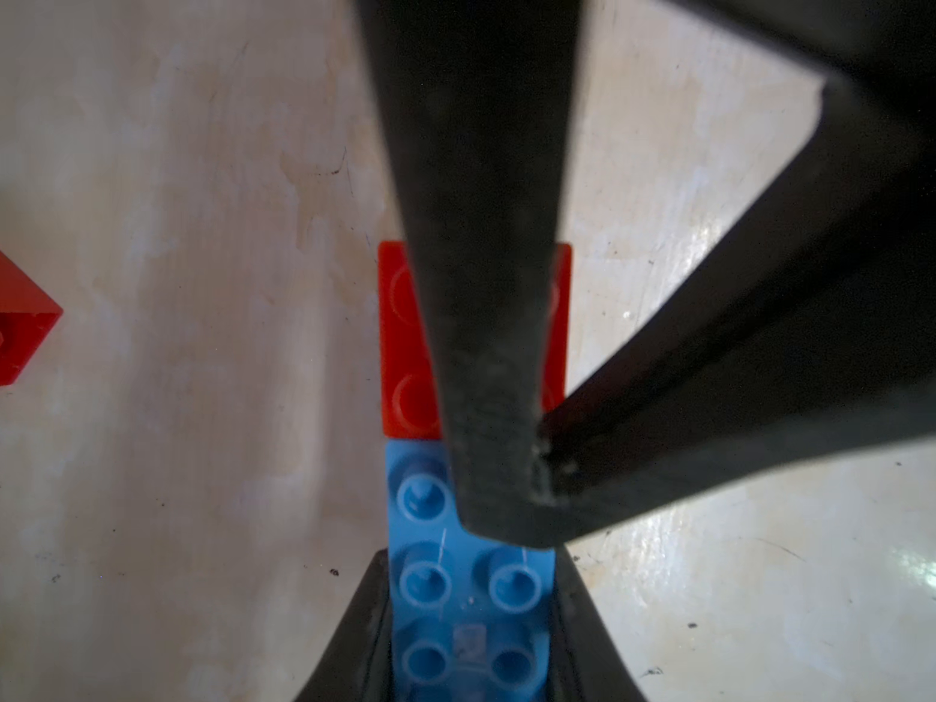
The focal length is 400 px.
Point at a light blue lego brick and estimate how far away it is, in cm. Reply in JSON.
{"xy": [471, 588], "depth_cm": 7.3}
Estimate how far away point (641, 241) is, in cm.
12.6
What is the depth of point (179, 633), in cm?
13.9
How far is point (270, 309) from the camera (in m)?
0.13
